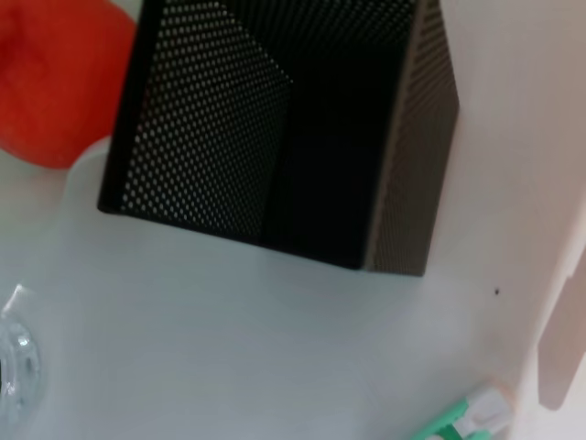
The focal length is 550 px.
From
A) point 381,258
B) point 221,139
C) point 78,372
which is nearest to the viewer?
point 381,258

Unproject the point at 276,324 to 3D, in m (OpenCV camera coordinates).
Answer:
(-0.009, 0.045, 0.239)

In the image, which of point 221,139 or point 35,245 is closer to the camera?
point 221,139

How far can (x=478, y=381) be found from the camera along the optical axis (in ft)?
0.688

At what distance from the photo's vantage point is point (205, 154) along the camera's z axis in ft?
0.608

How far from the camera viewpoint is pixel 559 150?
21.0cm

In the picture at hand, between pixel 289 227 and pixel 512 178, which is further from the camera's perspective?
pixel 289 227

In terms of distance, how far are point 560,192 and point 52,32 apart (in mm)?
209

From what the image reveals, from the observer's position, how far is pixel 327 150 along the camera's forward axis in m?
0.240

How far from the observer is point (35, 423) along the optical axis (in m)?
0.274

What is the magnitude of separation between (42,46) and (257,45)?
9.2cm

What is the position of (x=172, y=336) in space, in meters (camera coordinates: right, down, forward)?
(-0.058, 0.053, 0.255)

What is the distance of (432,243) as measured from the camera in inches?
8.71

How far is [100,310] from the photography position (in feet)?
0.886

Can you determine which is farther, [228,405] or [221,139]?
[228,405]

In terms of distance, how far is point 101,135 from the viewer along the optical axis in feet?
0.815

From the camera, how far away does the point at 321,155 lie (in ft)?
0.788

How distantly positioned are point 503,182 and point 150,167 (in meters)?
0.133

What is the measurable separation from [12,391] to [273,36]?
19.9 cm

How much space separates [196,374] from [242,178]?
0.312ft

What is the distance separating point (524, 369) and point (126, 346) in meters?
0.173

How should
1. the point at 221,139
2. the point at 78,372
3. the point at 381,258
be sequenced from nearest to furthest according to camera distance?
the point at 381,258 < the point at 221,139 < the point at 78,372

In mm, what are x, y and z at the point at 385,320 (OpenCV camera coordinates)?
(35, 40, 224)
